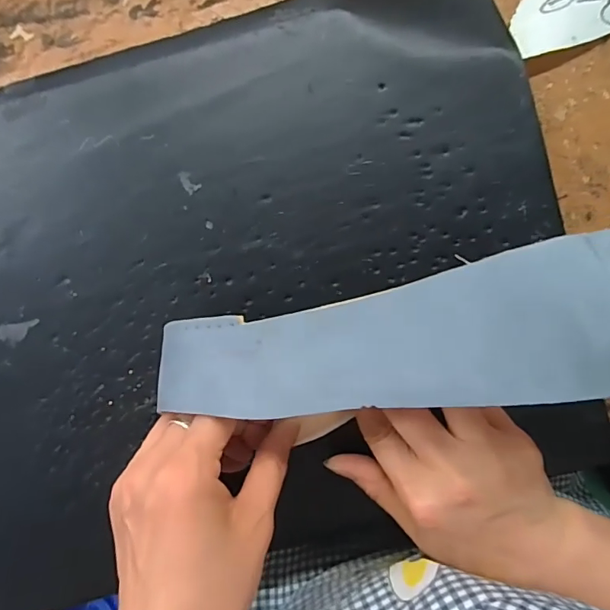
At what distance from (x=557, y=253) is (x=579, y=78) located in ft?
0.585

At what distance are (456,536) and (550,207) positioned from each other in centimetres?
19.3

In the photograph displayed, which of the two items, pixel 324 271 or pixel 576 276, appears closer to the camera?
pixel 576 276

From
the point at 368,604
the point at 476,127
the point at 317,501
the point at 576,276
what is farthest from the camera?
the point at 317,501

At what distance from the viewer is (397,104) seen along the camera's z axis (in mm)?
282

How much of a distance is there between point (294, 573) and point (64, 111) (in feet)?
1.144

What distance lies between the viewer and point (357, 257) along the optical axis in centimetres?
28.3

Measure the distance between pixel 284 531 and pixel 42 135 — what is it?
1.062 ft

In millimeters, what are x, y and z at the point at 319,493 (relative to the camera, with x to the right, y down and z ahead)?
(13, 155, 374)

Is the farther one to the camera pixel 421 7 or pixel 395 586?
pixel 421 7

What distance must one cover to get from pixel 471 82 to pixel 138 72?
19.6 cm

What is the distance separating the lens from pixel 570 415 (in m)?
0.293

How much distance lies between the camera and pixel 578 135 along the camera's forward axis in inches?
11.71

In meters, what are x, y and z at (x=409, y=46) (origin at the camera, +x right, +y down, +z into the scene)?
(0.062, -0.149, 0.279)

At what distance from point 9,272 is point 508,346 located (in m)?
0.282

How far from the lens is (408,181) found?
0.926ft

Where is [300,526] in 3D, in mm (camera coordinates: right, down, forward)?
(-2, 179, 367)

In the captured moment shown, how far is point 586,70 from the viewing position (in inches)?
11.67

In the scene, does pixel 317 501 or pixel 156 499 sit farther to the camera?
pixel 317 501

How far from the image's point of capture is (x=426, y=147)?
0.282m

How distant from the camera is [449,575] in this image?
0.219 metres

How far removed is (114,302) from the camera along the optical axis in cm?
29.0

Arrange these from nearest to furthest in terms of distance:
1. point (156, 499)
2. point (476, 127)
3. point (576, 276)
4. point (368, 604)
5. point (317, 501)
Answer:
1. point (576, 276)
2. point (156, 499)
3. point (368, 604)
4. point (476, 127)
5. point (317, 501)
